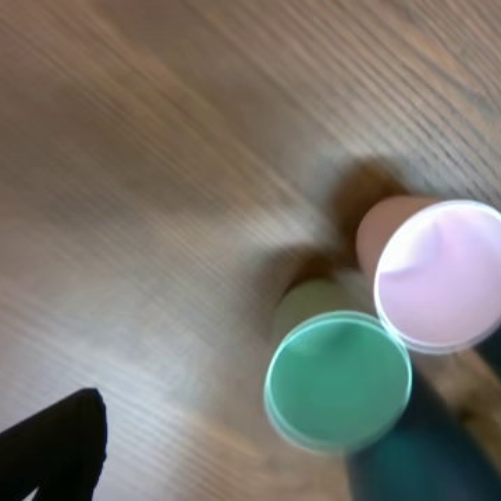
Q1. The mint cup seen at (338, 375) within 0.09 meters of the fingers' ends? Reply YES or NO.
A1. NO

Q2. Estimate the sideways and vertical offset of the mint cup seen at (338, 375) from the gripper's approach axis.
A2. right: 0.015 meters / down: 0.113 meters

